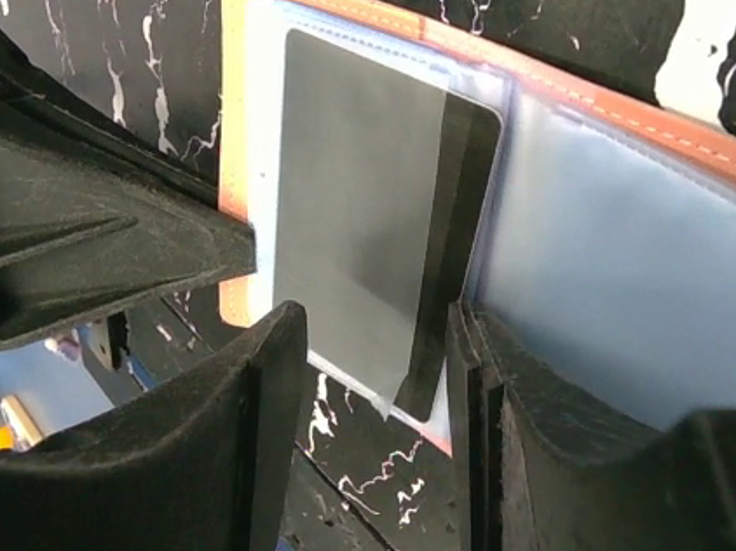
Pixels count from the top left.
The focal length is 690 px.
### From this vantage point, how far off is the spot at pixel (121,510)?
0.058 m

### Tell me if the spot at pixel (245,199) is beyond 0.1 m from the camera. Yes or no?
yes

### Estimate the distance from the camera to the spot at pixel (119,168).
0.176 m

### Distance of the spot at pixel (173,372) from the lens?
0.326 m

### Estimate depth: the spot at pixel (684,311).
0.106 m

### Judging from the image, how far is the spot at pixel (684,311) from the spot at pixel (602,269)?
0.015 m

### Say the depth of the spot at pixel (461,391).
0.114 m

